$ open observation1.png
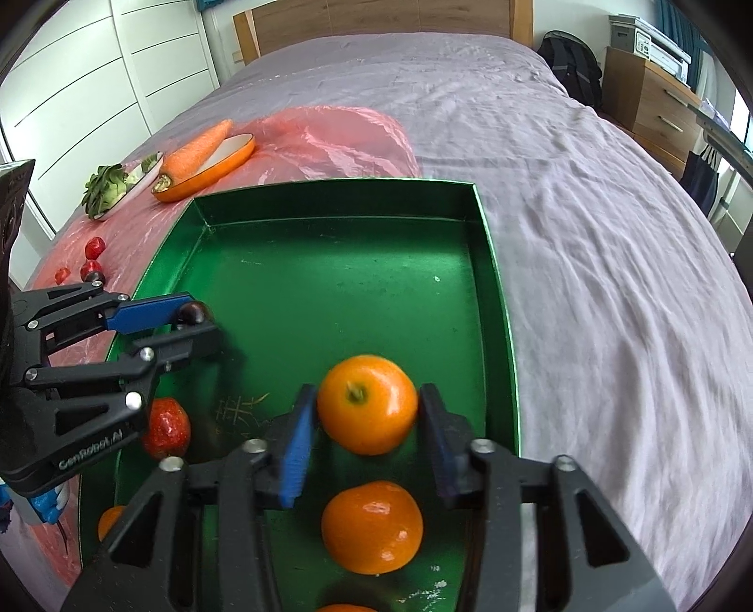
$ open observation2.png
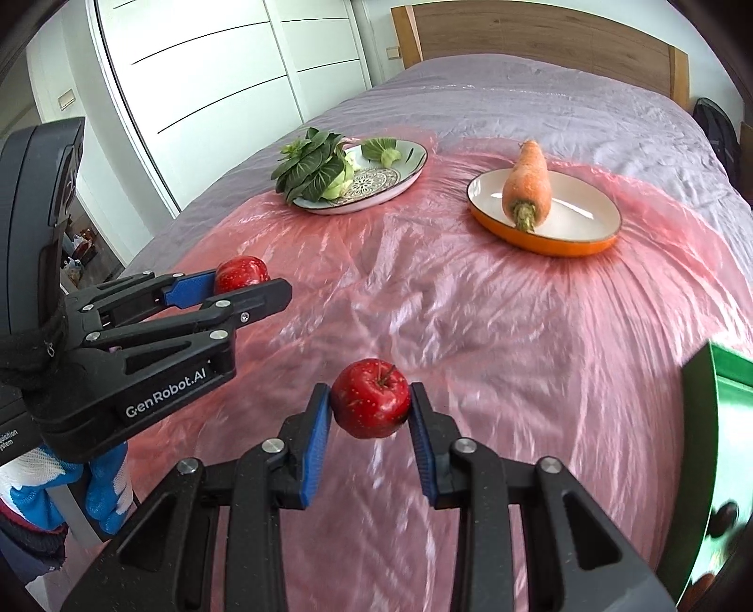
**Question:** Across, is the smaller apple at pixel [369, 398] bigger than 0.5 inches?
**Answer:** Yes

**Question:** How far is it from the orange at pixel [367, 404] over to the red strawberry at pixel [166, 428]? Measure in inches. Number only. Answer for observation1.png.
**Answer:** 4.0

